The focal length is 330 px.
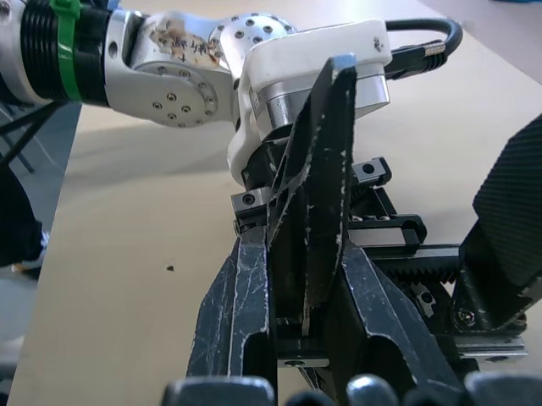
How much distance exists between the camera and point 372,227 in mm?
109

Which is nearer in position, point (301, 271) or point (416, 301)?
point (301, 271)

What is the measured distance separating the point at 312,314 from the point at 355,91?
0.05 metres

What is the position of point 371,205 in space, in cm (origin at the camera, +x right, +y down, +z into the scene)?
(4.0, 0.1, 13.2)

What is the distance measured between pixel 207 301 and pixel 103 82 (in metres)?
0.17

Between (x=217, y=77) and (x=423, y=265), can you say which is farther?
(x=217, y=77)

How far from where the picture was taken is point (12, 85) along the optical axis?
186 mm

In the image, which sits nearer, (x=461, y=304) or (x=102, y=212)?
(x=461, y=304)

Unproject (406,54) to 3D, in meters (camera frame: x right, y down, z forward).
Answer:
(0.051, -0.056, 0.124)

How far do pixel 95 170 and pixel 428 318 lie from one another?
0.23 metres

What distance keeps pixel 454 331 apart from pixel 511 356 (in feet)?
0.06

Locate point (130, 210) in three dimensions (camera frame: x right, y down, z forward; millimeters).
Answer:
(-88, 5, 207)

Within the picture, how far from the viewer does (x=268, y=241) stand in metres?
0.08

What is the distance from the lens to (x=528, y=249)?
0.252ft

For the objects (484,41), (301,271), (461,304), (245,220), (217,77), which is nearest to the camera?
(301,271)

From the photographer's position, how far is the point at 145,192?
216mm

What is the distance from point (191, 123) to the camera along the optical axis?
20.8cm

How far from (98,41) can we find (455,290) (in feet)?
0.66

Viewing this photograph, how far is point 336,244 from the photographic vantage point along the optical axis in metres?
0.07

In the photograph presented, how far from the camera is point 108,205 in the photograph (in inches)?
8.29

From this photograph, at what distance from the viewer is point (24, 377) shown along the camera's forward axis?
0.15 metres

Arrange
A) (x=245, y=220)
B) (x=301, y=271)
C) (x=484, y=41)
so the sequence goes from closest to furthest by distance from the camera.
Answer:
1. (x=301, y=271)
2. (x=245, y=220)
3. (x=484, y=41)

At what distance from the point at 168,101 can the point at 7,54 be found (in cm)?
8.5
